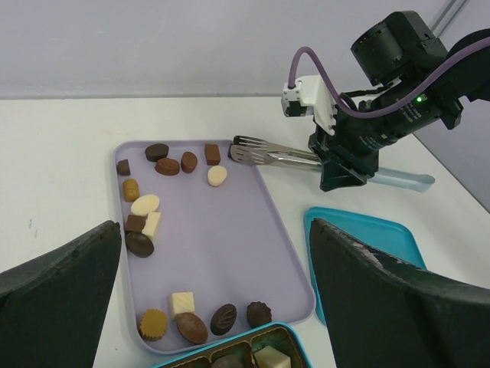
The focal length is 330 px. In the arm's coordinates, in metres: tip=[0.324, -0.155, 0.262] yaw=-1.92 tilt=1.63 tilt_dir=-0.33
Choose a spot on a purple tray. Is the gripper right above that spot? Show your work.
Purple tray: pixel (223, 257)
Spot straight below the gripper: below the picture
Gap right in the picture: about 0.066 m
Gap up in the picture: about 0.135 m
Picture right, in the arm's axes = (cos(yaw), sin(yaw)) = (cos(-1.92), sin(-1.92)) = (-0.342, -0.940)
Picture up, in the arm's axes = (-sin(yaw), cos(yaw)) = (0.940, -0.342)
Move = gap right * picture right + gap up * picture up = 0.066 * (-0.342, -0.940) + 0.135 * (0.940, -0.342) = (0.104, -0.108) m
Target = tip + move = (0.324, -0.155) + (0.104, -0.108) = (0.428, -0.263) m
Distance to move = sqrt(0.104^2 + (-0.108)^2) = 0.150 m
Lined up (within 0.02 m)? 0.150 >= 0.02, so no
